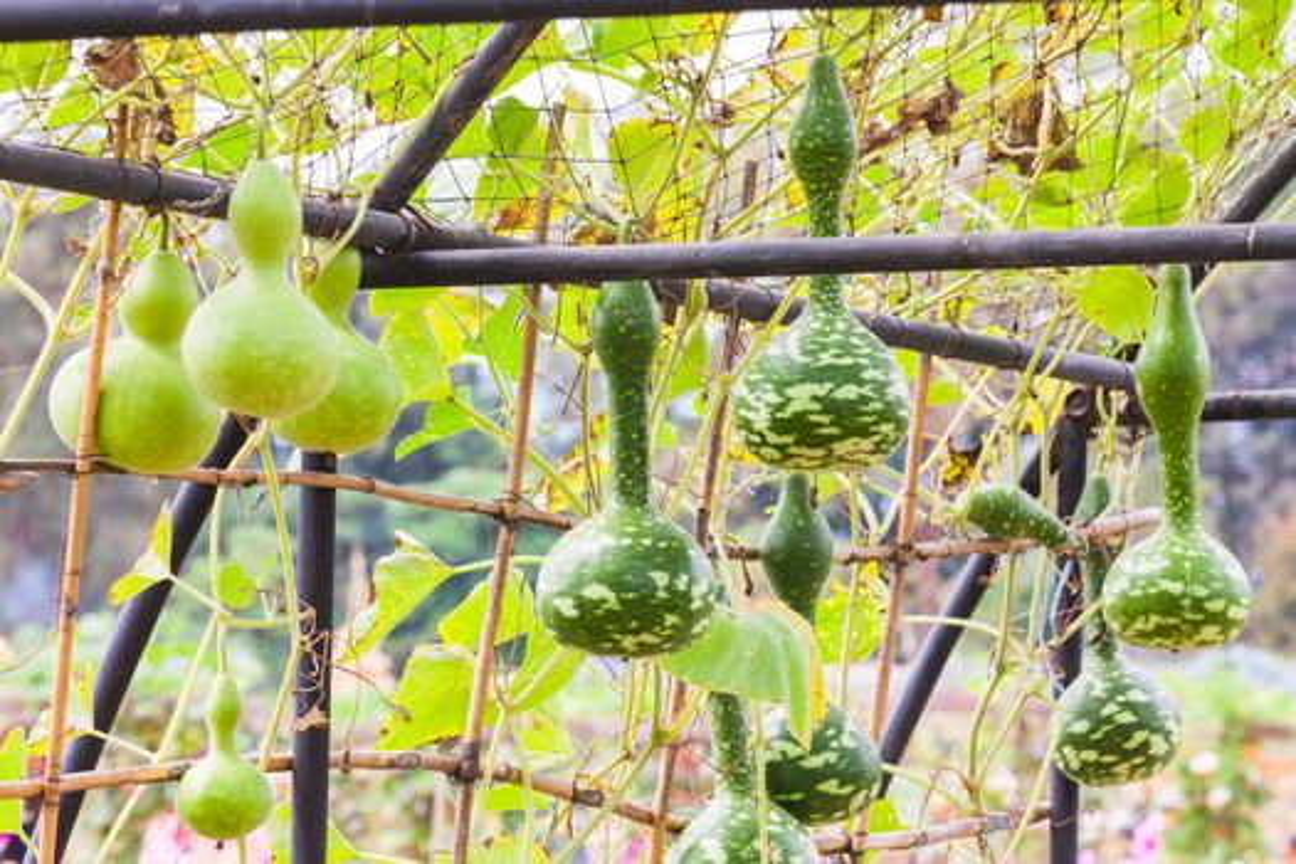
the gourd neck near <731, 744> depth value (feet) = 8
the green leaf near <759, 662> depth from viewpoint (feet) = 8
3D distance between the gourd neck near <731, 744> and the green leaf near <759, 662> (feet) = 1
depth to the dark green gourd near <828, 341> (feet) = 8
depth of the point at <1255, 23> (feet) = 10
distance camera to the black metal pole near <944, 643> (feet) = 11
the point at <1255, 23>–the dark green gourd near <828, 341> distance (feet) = 3
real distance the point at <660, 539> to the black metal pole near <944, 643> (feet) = 3
